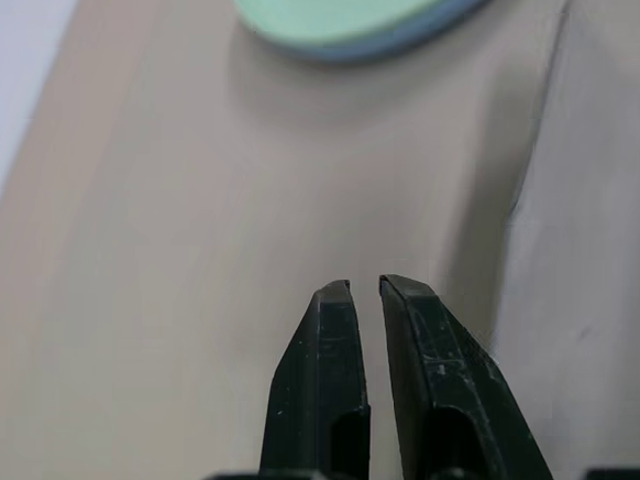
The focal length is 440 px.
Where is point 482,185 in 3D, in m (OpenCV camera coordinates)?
(0.064, -0.021, 0.171)

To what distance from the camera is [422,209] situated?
183 millimetres

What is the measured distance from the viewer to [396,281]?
3.73 inches

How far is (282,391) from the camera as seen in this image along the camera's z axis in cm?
6.5

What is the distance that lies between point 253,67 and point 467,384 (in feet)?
0.831

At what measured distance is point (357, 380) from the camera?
64 millimetres

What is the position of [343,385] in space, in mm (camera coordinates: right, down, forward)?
(3, 21, 63)

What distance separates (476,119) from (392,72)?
52 mm

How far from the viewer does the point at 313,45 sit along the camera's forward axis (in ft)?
0.744

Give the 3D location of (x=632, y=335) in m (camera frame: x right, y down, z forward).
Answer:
(0.096, 0.029, 0.132)

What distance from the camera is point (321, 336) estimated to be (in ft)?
0.235

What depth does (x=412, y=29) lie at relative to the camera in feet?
0.640

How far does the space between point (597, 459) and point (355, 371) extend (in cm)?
10.9

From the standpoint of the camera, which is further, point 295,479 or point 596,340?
point 596,340

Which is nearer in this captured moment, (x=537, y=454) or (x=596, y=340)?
(x=537, y=454)

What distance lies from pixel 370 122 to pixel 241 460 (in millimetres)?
169

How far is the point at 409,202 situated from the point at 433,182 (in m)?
0.013

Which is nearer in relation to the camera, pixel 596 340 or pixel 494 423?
pixel 494 423

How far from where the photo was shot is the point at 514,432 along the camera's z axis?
0.059 metres

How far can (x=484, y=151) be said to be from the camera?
0.174m

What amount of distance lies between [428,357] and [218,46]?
0.944ft
